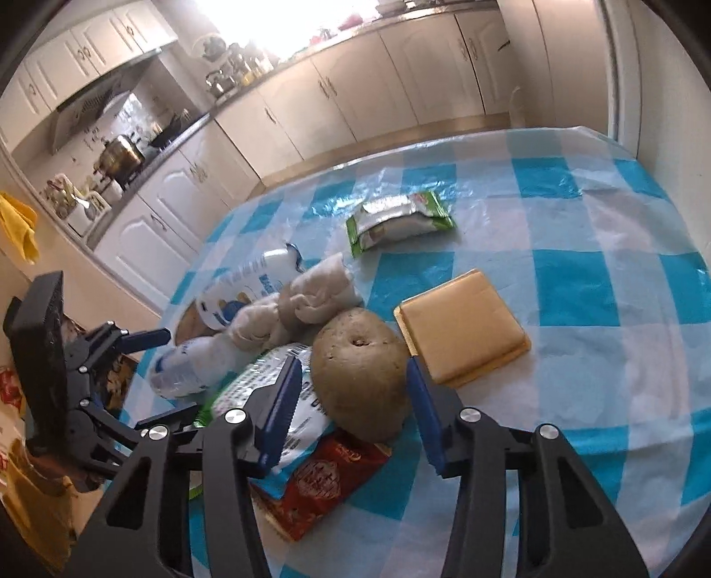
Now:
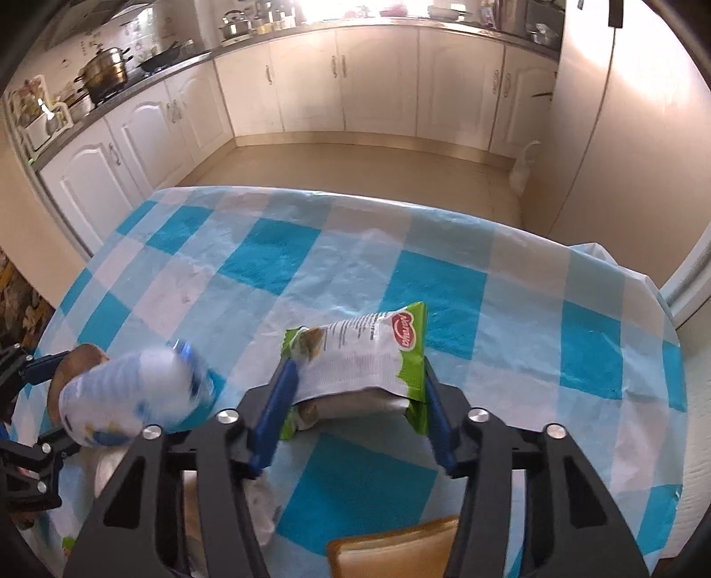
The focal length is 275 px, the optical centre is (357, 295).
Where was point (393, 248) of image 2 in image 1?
[398, 171]
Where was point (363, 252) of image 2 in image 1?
[382, 179]
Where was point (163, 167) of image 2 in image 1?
[206, 223]
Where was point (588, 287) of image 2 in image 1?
[529, 146]
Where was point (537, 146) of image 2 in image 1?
[519, 91]
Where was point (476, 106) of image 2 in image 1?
[457, 78]
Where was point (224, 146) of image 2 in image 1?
[254, 190]
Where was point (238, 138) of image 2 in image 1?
[264, 179]
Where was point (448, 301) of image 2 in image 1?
[435, 182]
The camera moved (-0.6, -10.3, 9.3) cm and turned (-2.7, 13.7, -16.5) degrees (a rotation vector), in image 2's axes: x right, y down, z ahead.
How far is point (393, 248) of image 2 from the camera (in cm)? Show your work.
In image 1: (398, 171)
Lens distortion: too large to triangulate
Depth by eye ≈ 17.0 cm
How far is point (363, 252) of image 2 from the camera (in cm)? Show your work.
In image 1: (382, 179)
Lens distortion: too large to triangulate
Depth by eye ≈ 17.0 cm
